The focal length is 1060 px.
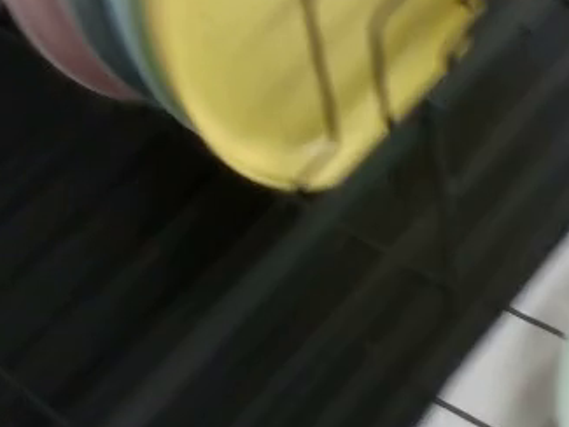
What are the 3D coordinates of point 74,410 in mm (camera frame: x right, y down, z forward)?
(-75, 70, 376)

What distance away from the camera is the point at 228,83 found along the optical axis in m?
0.360

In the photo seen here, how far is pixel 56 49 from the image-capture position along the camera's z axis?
0.373 m

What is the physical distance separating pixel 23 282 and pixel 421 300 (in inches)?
6.05

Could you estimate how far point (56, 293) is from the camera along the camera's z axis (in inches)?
16.12

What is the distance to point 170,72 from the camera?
1.114ft

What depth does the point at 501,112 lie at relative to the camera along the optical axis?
455 millimetres

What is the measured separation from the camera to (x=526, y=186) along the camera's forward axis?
0.429m

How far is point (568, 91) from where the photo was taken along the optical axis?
0.458 meters

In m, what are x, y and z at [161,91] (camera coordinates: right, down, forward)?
(-0.040, -0.040, 0.349)

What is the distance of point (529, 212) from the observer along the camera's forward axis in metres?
0.421

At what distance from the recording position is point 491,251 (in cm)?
41.0

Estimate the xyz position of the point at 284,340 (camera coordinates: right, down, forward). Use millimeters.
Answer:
(0, 47, 391)

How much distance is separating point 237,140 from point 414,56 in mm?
90

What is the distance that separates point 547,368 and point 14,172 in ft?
0.761

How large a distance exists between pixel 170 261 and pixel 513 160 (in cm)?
14.7

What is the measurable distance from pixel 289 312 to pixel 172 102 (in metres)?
0.097

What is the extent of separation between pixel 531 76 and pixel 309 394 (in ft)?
0.600
